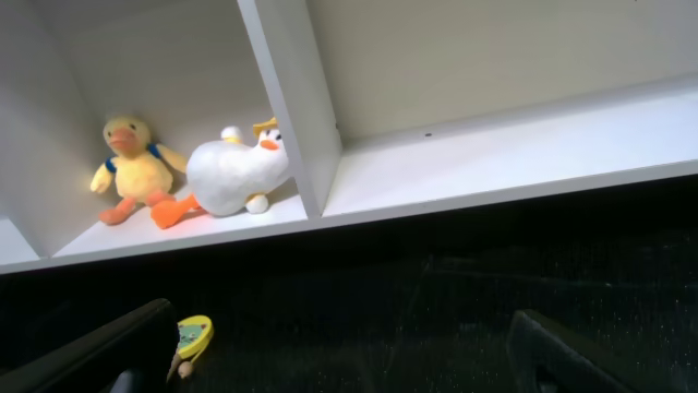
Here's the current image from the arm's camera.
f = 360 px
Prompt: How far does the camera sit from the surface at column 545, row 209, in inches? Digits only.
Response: 15.6

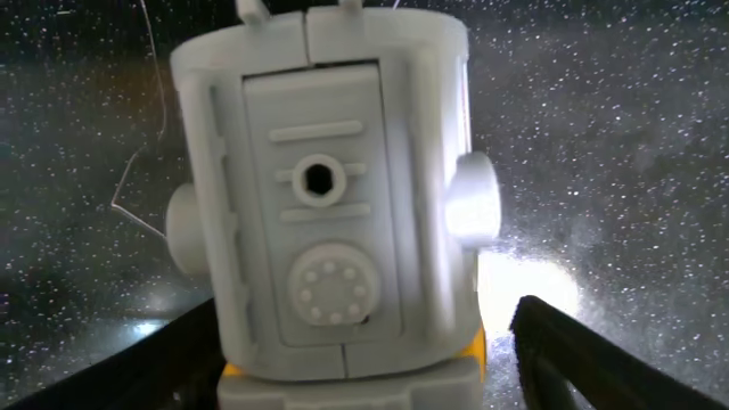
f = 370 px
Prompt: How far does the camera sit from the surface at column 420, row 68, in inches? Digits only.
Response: 2.3

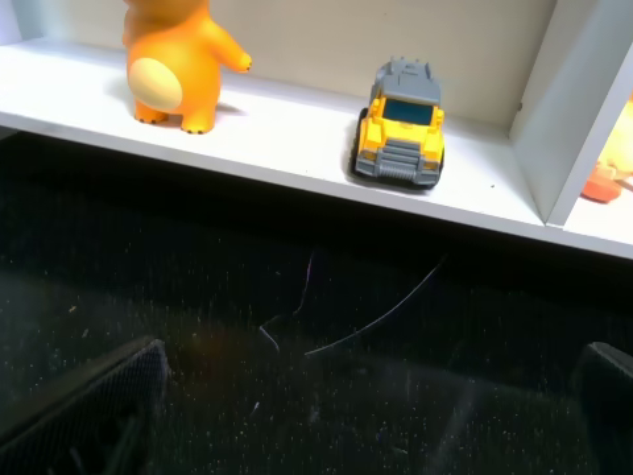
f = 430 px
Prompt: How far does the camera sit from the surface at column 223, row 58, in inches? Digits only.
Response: 12.3

